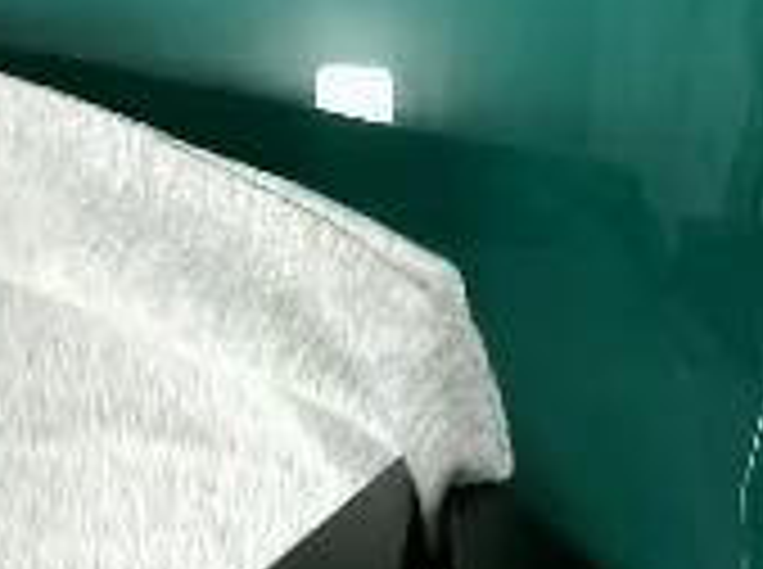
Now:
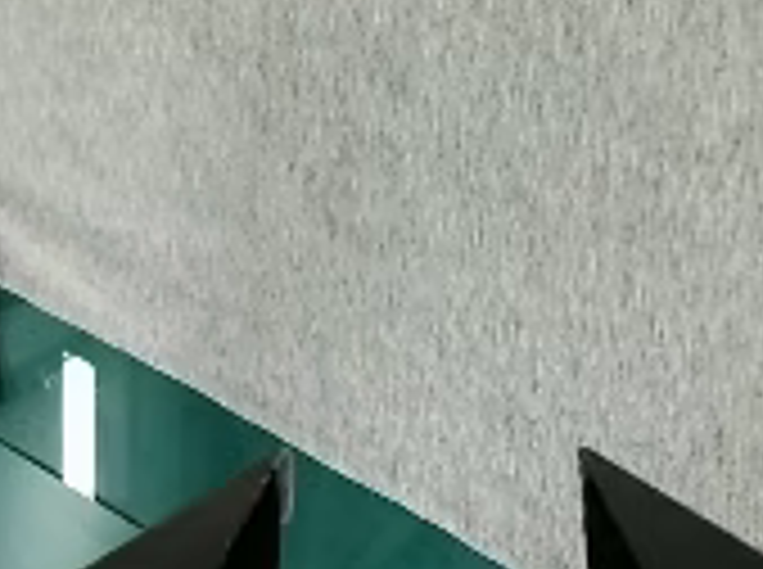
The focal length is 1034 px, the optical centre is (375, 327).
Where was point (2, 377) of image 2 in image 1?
out of view
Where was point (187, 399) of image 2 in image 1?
out of view
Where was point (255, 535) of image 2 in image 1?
on the gripper
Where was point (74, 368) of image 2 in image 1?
out of view
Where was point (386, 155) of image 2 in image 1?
out of view
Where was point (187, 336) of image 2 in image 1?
out of view
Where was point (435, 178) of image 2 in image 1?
out of view
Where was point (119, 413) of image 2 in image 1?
out of view
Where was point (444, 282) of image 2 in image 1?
out of view
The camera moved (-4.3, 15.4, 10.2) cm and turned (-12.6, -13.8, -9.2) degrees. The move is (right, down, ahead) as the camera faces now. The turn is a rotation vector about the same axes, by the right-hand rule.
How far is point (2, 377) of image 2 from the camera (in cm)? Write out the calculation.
Same point in image 1: out of view, so can't triangulate
Estimated depth ≈ 48.7 cm
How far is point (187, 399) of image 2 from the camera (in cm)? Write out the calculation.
Same point in image 1: out of view, so can't triangulate
Estimated depth ≈ 41.3 cm
